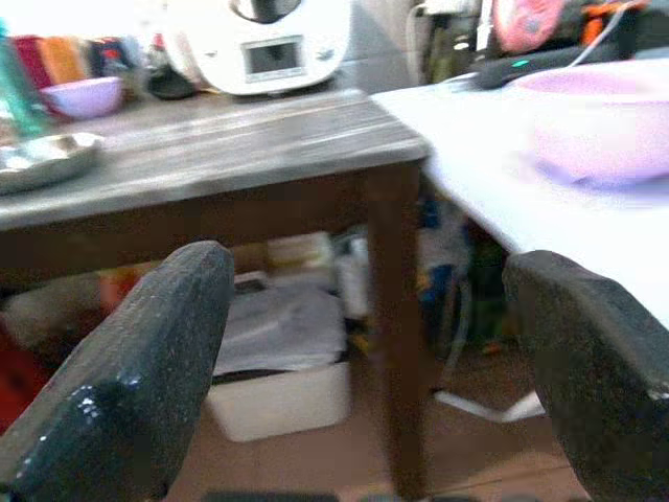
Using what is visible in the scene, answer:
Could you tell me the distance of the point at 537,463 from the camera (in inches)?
33.00

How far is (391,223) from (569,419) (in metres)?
0.418

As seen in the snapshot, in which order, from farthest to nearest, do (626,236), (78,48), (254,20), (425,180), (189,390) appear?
(78,48) > (254,20) > (425,180) > (626,236) > (189,390)

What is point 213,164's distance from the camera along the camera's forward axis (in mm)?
452

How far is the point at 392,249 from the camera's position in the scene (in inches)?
20.01

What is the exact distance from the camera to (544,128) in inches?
11.22

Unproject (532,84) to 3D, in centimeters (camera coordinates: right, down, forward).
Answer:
(15.5, -12.6, 32.9)

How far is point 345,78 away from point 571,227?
695 millimetres

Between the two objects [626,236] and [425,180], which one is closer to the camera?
[626,236]

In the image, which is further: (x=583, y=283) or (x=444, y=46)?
(x=444, y=46)

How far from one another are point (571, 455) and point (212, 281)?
7.5 centimetres

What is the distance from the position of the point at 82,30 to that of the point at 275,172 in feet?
2.684

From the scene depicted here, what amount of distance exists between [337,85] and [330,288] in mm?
460

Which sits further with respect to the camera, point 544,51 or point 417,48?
point 417,48

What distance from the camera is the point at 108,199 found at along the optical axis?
410 mm

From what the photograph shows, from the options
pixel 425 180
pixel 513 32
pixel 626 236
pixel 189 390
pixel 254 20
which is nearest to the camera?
pixel 189 390

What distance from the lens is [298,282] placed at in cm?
101.7

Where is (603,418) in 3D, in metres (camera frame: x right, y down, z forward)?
(0.042, 0.027, 0.066)

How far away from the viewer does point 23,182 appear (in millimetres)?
445

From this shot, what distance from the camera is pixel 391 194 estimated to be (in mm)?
469

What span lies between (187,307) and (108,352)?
0.015 m

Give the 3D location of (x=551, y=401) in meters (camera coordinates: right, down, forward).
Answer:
(0.042, 0.030, 0.082)

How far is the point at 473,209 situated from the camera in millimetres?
362
